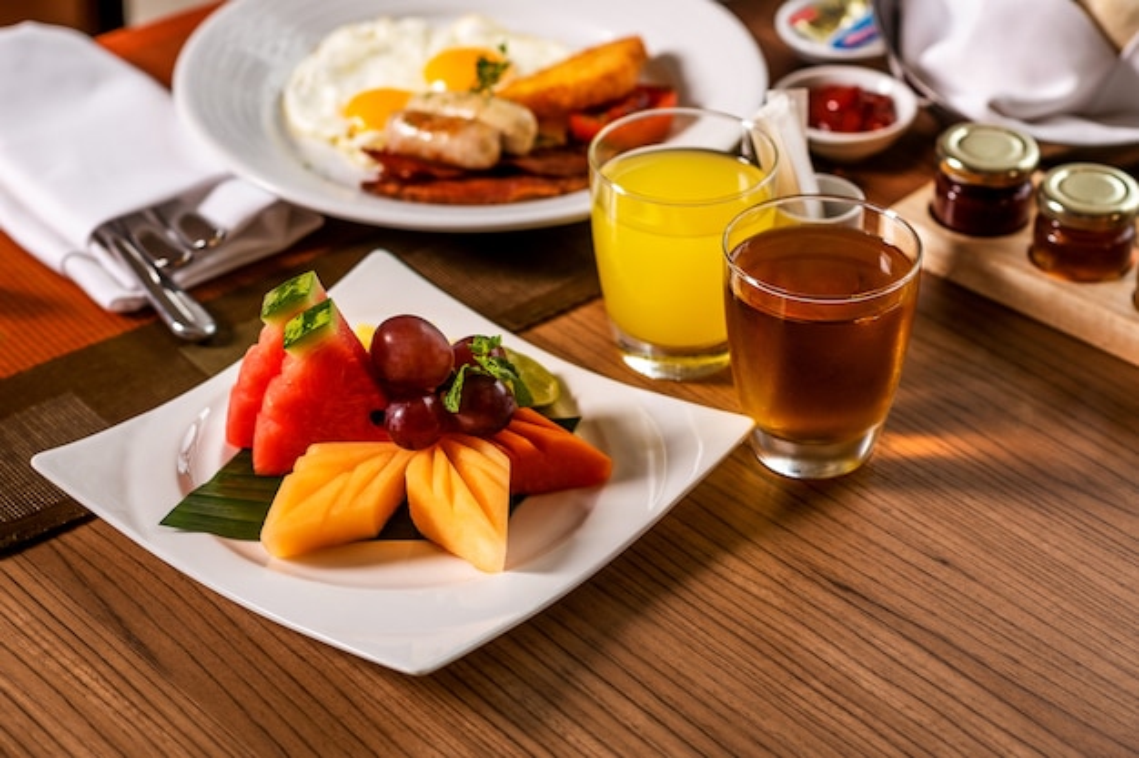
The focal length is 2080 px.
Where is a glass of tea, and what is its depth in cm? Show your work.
Location: (817, 326)
Edge pixels: (810, 475), (825, 199)
Size in pixels = √((825 - 810)² + (475 - 199)²) = 276 px
True size ≈ 9.9 cm
Depth = focal length × true size / size in pixels = 2080 × 9.9 / 276 = 74.6 cm
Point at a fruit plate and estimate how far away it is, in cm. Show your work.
Location: (404, 573)
Edge pixels: (44, 475), (743, 437)
Size in pixels = √((743 - 44)² + (475 - 437)²) = 700 px
True size ≈ 24.0 cm
Depth = focal length × true size / size in pixels = 2080 × 24.0 / 700 = 71.3 cm
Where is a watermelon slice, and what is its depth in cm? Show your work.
Location: (317, 391)
Edge pixels: (277, 475), (346, 320)
Size in pixels = √((346 - 277)² + (475 - 320)²) = 170 px
True size ≈ 5.9 cm
Depth = focal length × true size / size in pixels = 2080 × 5.9 / 170 = 72.2 cm
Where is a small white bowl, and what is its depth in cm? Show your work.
Location: (854, 139)
Edge pixels: (776, 82), (908, 128)
Size in pixels = √((908 - 776)² + (128 - 82)²) = 140 px
True size ≈ 6.4 cm
Depth = focal length × true size / size in pixels = 2080 × 6.4 / 140 = 95.1 cm
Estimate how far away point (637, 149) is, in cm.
83.2
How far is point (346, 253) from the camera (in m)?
0.909
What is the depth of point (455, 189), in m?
0.918
